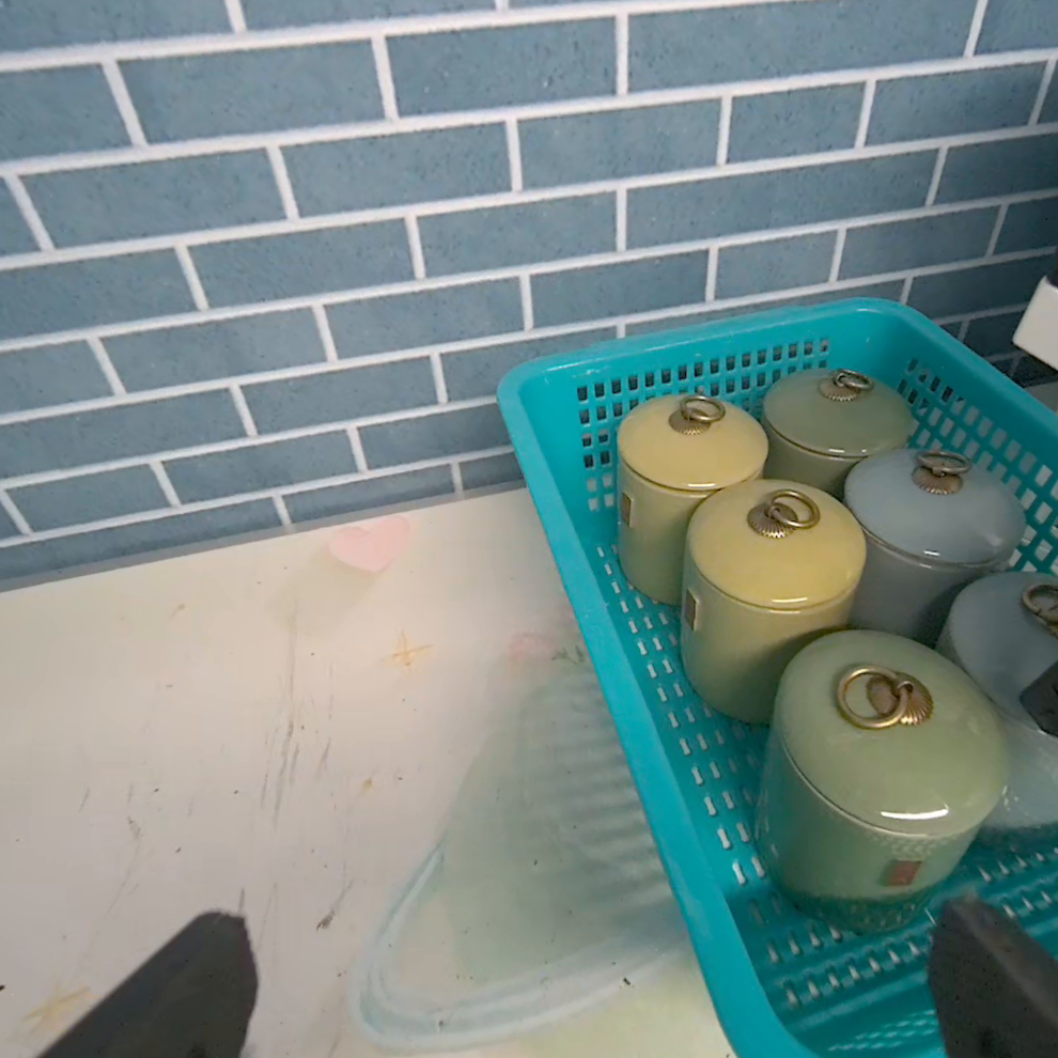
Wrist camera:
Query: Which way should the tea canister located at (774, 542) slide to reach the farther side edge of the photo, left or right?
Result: left
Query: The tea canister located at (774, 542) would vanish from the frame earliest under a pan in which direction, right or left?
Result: left
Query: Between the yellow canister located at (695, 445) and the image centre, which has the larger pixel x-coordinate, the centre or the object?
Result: the object
